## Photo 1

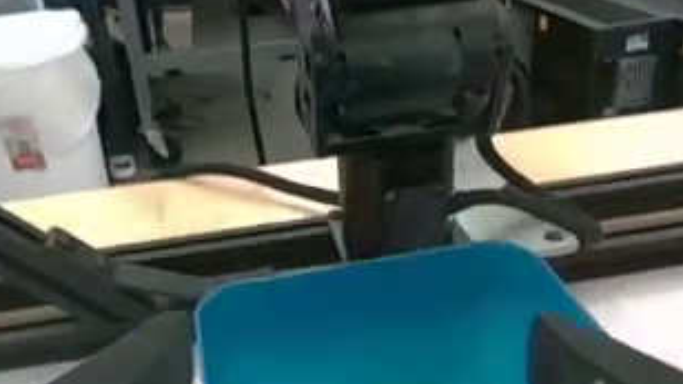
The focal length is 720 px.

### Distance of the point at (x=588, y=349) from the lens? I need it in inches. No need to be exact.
4

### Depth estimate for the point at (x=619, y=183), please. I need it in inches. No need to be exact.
16

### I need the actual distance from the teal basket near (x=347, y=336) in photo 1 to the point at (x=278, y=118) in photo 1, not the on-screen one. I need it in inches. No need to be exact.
92

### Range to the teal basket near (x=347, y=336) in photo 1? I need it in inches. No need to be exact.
11

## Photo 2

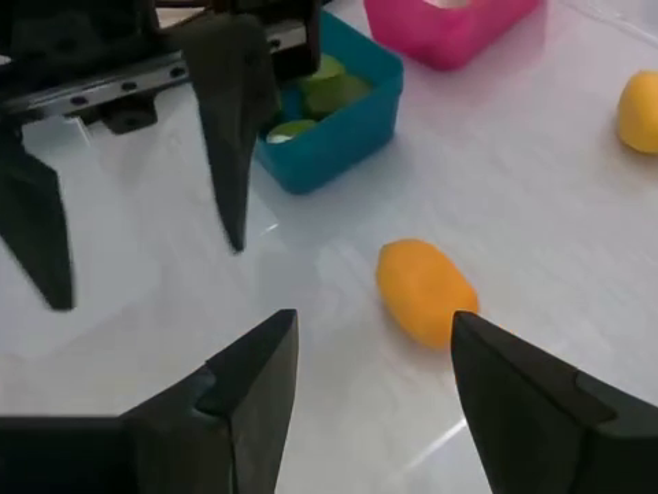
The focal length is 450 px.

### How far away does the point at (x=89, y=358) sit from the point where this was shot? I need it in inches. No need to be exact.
12

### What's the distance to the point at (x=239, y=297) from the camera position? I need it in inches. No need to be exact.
13

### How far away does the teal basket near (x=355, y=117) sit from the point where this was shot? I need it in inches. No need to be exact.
13

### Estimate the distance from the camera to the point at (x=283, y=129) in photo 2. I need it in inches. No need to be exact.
13

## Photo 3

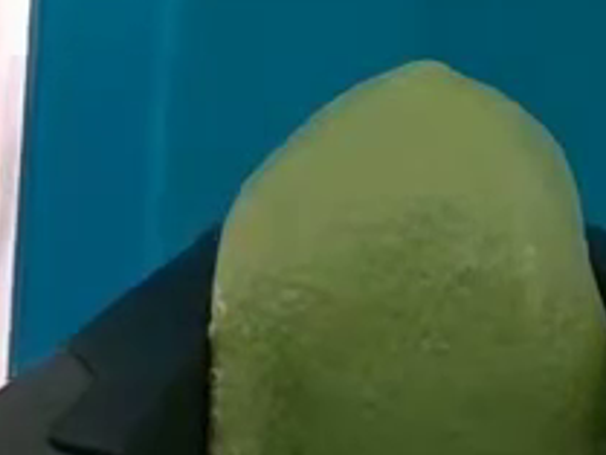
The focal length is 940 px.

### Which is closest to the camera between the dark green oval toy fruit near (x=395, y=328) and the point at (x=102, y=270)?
dark green oval toy fruit near (x=395, y=328)

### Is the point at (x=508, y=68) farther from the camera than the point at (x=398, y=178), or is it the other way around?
point at (x=508, y=68)

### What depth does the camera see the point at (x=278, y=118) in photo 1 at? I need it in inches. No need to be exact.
101

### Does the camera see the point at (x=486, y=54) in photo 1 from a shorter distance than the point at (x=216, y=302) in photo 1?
no

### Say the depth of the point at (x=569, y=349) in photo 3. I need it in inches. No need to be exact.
3

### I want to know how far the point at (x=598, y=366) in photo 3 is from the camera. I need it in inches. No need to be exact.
3

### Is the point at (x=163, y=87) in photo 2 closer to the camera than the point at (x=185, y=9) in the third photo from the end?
yes

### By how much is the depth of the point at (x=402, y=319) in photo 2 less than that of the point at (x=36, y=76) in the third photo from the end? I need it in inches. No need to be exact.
63

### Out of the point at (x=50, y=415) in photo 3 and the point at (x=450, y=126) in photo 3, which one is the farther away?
point at (x=450, y=126) in photo 3

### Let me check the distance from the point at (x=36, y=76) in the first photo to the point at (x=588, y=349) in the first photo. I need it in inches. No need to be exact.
77

